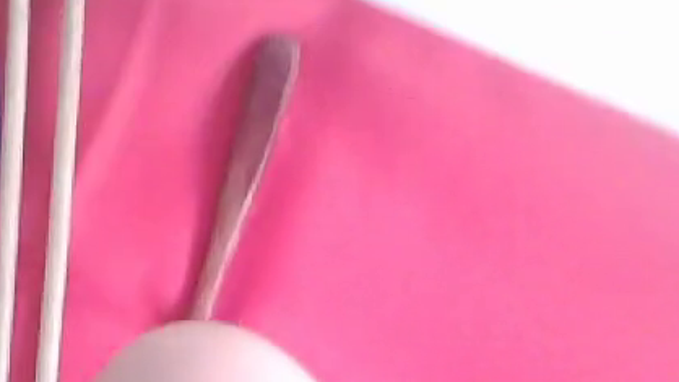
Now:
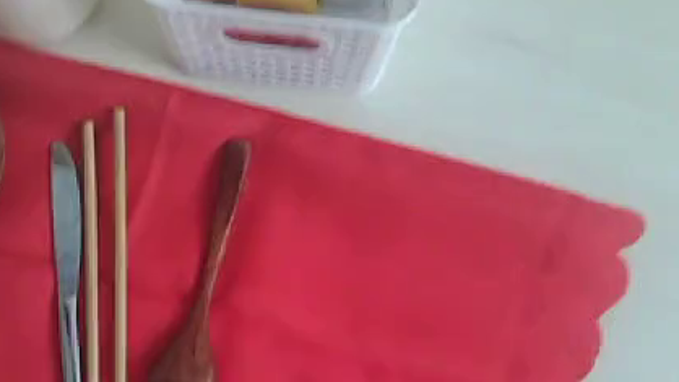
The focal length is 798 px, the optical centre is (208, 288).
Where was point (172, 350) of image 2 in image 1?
out of view
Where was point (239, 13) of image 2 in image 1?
out of view
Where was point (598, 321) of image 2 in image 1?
out of view
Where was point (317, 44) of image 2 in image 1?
out of view
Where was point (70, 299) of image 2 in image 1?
out of view
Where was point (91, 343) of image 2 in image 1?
out of view
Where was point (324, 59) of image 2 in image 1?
out of view
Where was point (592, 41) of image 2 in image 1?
out of view
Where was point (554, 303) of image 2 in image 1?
out of view
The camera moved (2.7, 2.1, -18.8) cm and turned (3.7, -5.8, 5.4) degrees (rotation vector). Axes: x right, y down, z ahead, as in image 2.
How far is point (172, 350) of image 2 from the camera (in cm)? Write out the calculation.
In image 1: out of view, so can't triangulate
Depth by eye ~ 44.3 cm
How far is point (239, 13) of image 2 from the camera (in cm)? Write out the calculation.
In image 1: out of view, so can't triangulate
Depth by eye ~ 41.3 cm
